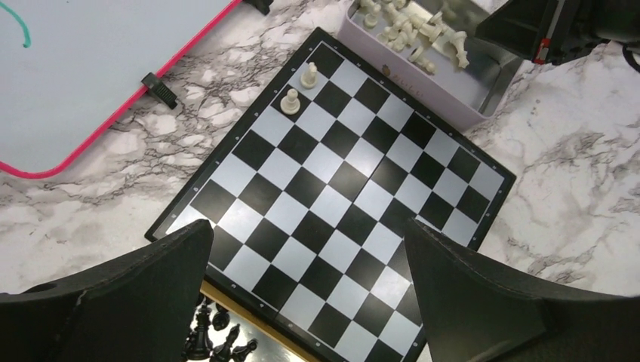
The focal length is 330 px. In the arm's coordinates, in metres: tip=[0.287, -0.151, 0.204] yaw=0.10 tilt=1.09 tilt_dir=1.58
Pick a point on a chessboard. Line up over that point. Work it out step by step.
Chessboard: pixel (309, 186)
Going straight down, the gripper lands at: (283, 240)
Offset right in the image ~ 0.024 m
Offset up in the image ~ 0.054 m
Image right, in the arm's axes = (cos(yaw), sin(yaw)) = (cos(0.10), sin(0.10)) = (0.995, 0.100)
Image up, in the arm's axes = (-sin(yaw), cos(yaw)) = (-0.100, 0.995)
Move = offset right * image right + offset up * image up = 0.024 * (0.995, 0.100) + 0.054 * (-0.100, 0.995) = (0.018, 0.056) m
Goal = tip + move = (0.287, -0.151) + (0.018, 0.056) = (0.305, -0.095) m
Length of the move = sqrt(0.018**2 + 0.056**2) = 0.059 m
Lined up to begin with (within 0.02 m)? 0.059 >= 0.02, so no
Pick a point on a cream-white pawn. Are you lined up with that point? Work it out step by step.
Cream-white pawn: pixel (290, 103)
Going straight down, the gripper lands at: (283, 240)
Offset right in the image ~ 0.002 m
Offset up in the image ~ 0.132 m
Image right, in the arm's axes = (cos(yaw), sin(yaw)) = (cos(0.10), sin(0.10)) = (0.995, 0.100)
Image up, in the arm's axes = (-sin(yaw), cos(yaw)) = (-0.100, 0.995)
Move = offset right * image right + offset up * image up = 0.002 * (0.995, 0.100) + 0.132 * (-0.100, 0.995) = (-0.011, 0.132) m
Goal = tip + move = (0.287, -0.151) + (-0.011, 0.132) = (0.276, -0.019) m
Length of the move = sqrt((-0.011)**2 + 0.132**2) = 0.132 m
Lined up (within 0.02 m)? 0.132 >= 0.02, so no
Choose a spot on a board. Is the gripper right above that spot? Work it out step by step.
Board: pixel (74, 72)
Going straight down, the gripper lands at: (283, 240)
Offset right in the image ~ -0.178 m
Offset up in the image ~ 0.135 m
Image right, in the arm's axes = (cos(yaw), sin(yaw)) = (cos(0.10), sin(0.10)) = (0.995, 0.100)
Image up, in the arm's axes = (-sin(yaw), cos(yaw)) = (-0.100, 0.995)
Move = offset right * image right + offset up * image up = -0.178 * (0.995, 0.100) + 0.135 * (-0.100, 0.995) = (-0.191, 0.117) m
Goal = tip + move = (0.287, -0.151) + (-0.191, 0.117) = (0.096, -0.034) m
Length of the move = sqrt((-0.191)**2 + 0.117**2) = 0.224 m
Lined up (within 0.02 m)? 0.224 >= 0.02, so no
